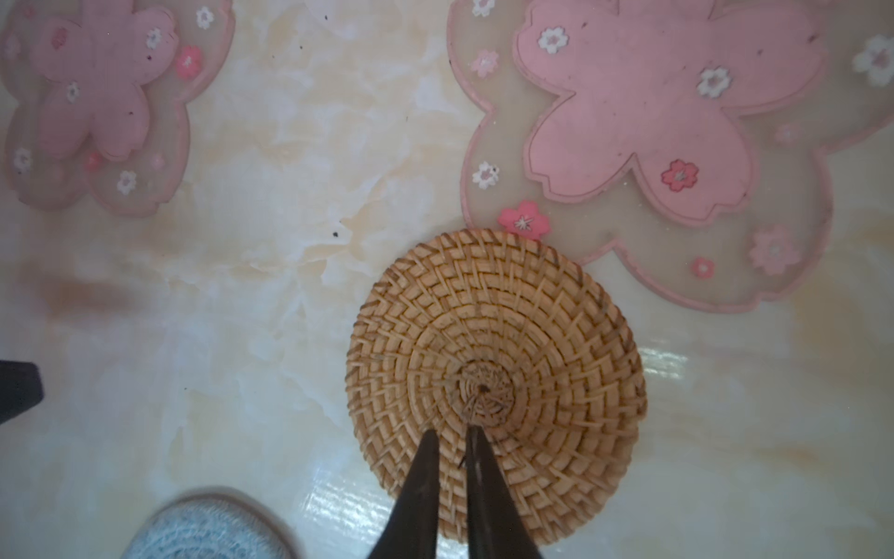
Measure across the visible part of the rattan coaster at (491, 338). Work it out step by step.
Real size ≈ 10.8 cm
Opposite edges: (369, 294), (619, 480)
Size in the image = √((619 - 369)² + (480 - 294)²) = 312 px
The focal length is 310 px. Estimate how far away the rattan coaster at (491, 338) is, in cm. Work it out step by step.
Depth = focal length × real size / size in the image = 310 × 10.8 / 312 = 10.7 cm
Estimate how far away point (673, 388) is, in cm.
10.8
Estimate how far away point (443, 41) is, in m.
0.13
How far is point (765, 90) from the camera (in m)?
0.11
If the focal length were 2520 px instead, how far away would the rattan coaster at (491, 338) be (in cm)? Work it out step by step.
Depth = focal length × real size / size in the image = 2520 × 10.8 / 312 = 87.2 cm
